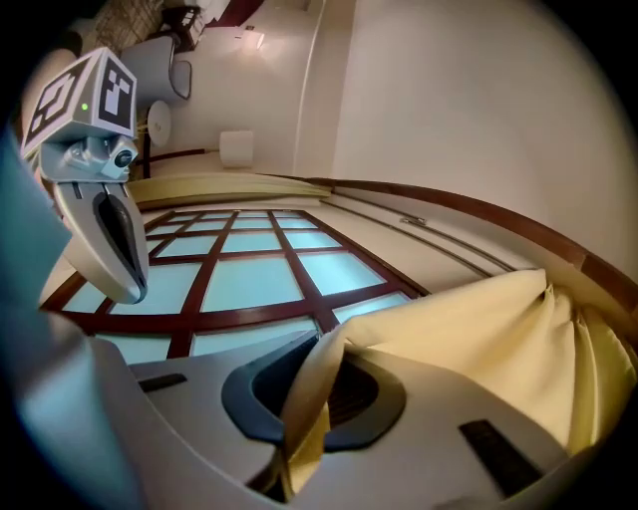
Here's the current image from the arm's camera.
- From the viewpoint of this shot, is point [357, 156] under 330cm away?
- Yes.
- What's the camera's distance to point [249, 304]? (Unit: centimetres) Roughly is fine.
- Its depth is about 27cm.
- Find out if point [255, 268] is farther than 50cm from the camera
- No.
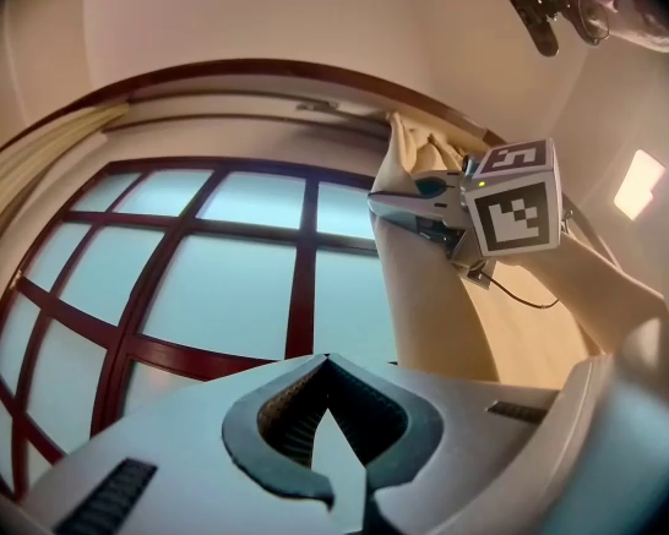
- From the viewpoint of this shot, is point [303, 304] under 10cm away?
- No.
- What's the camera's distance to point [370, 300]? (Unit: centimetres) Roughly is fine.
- Its depth is about 33cm.
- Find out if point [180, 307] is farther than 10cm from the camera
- Yes.
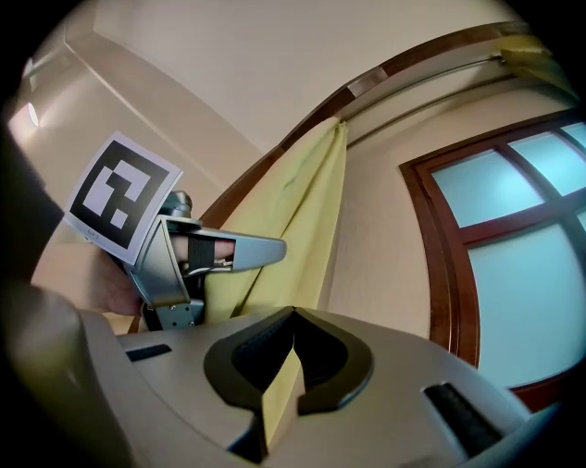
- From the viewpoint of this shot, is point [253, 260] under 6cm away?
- No.
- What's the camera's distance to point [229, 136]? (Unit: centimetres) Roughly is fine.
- Its depth is about 106cm.
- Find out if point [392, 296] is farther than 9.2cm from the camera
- Yes.
